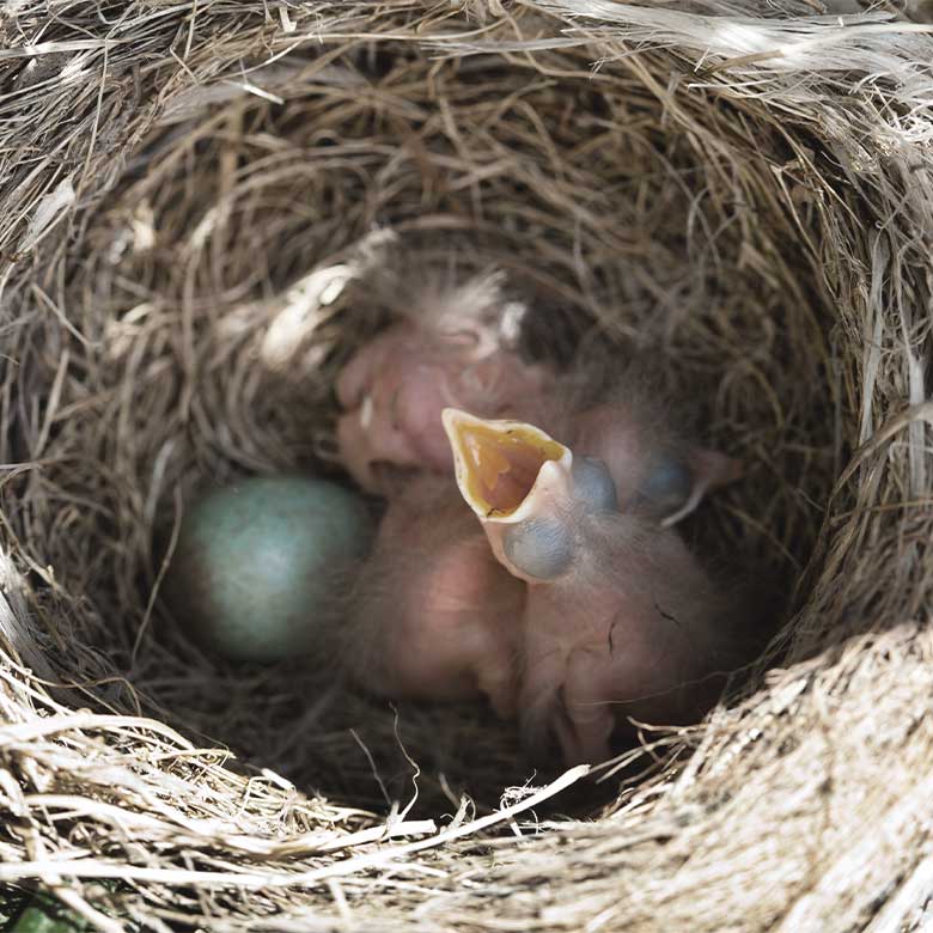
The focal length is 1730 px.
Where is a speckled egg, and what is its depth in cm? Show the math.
Position in the image: (263, 565)
Edge pixels: (184, 627), (352, 493)
Apparent span = sqrt((352 - 184)^2 + (627 - 493)^2) = 215 px
Physical span: about 2.5 cm
Depth = focal length * physical span / apparent span = 1730 * 2.5 / 215 = 20.1 cm
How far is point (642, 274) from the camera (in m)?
0.210
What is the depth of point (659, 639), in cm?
17.9
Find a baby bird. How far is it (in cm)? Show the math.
Position in the image: (593, 586)
Edge pixels: (510, 421), (665, 723)
Apparent span = sqrt((665 - 510)^2 + (723 - 421)^2) = 339 px
Physical span: about 3.5 cm
Depth = focal length * physical span / apparent span = 1730 * 3.5 / 339 = 17.9 cm
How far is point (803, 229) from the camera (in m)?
0.183
